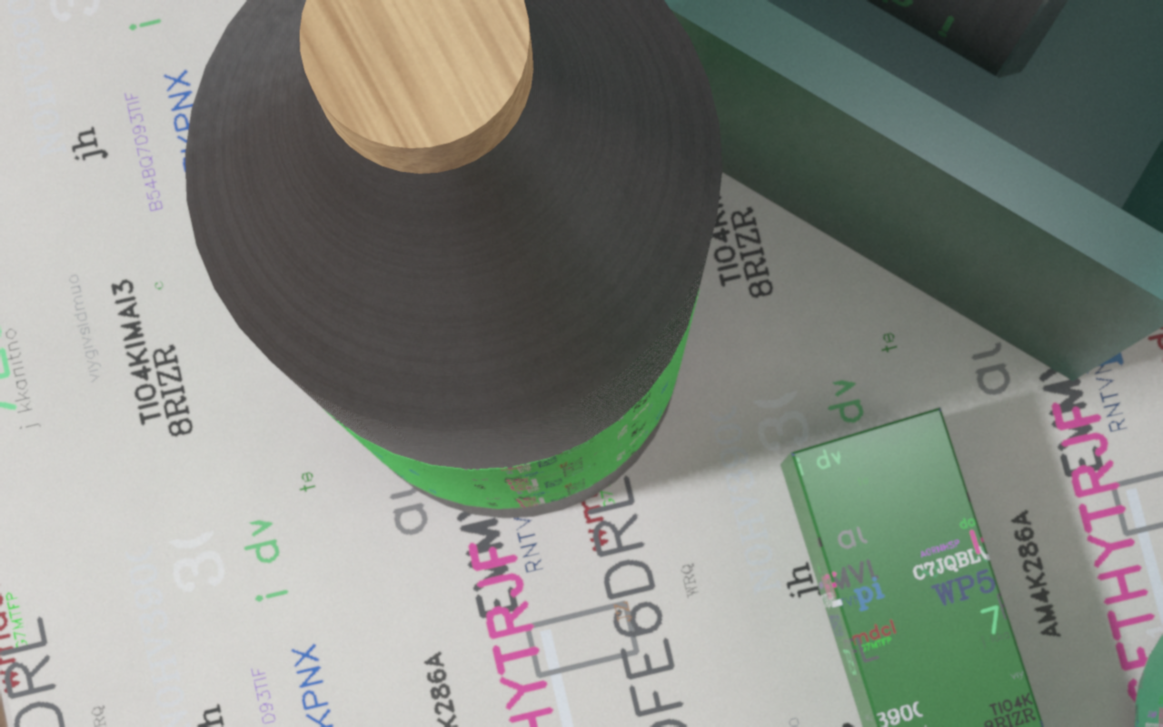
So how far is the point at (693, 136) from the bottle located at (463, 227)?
5.4 centimetres
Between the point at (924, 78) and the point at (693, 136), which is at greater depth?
the point at (924, 78)
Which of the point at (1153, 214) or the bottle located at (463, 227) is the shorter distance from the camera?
the bottle located at (463, 227)
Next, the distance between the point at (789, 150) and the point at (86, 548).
20.9 centimetres
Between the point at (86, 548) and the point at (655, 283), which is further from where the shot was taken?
the point at (86, 548)
